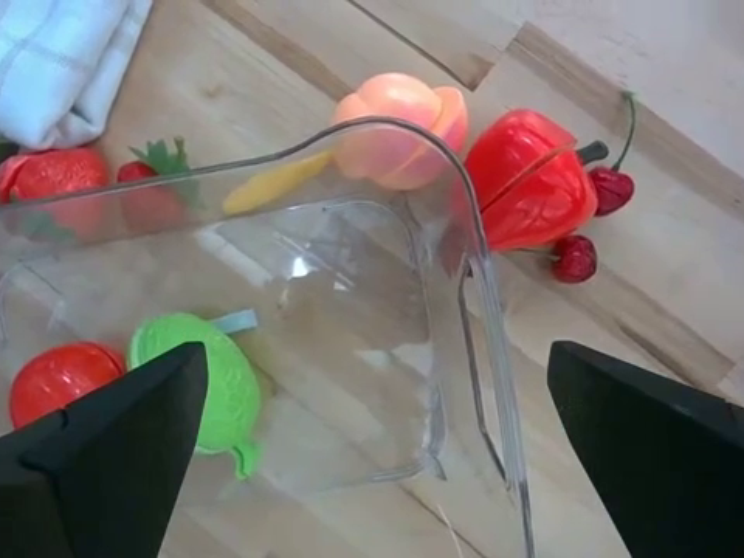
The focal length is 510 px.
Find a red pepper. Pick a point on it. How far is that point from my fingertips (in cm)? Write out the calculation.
Where the fingertips would meet: at (393, 362), depth ≈ 10.9 cm
Red pepper: at (530, 183), depth ≈ 20.4 cm
Forward = object depth - fingertip depth = 20.4 - 10.9 = 9.5 cm
Right of the fingertips ≈ 6.5 cm
Down from the fingertips ≈ -5.6 cm
Straight-line distance = √(forward² + right² + down²) = √(9.5² + 6.5² + (-5.6)²) = 12.8 cm
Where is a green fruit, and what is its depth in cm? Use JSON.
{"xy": [231, 408], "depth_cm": 22.4}
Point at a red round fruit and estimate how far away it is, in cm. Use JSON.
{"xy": [73, 369], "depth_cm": 22.6}
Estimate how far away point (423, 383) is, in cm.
25.9
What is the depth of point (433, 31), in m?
0.250
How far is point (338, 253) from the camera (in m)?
0.259
